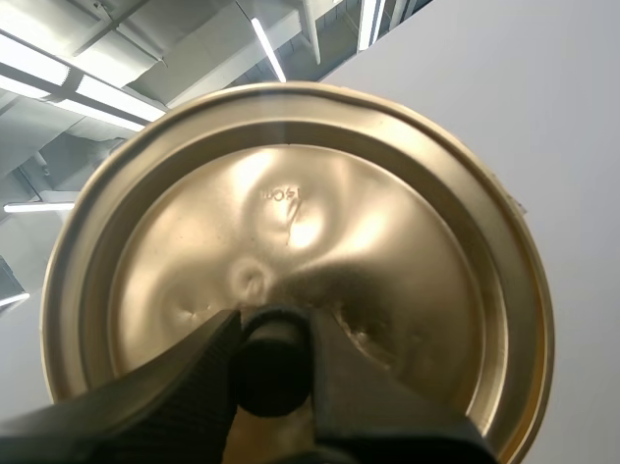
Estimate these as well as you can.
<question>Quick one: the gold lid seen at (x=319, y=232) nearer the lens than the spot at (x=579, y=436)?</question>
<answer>Yes</answer>
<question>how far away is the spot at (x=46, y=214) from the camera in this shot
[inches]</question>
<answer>107.0in, roughly.</answer>
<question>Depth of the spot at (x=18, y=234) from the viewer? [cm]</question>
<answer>That's 273.1cm.</answer>
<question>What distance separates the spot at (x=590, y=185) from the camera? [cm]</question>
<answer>Roughly 44.0cm.</answer>
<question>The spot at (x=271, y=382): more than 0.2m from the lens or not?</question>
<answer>No</answer>
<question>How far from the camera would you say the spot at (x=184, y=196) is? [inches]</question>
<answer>5.3in from the camera.</answer>
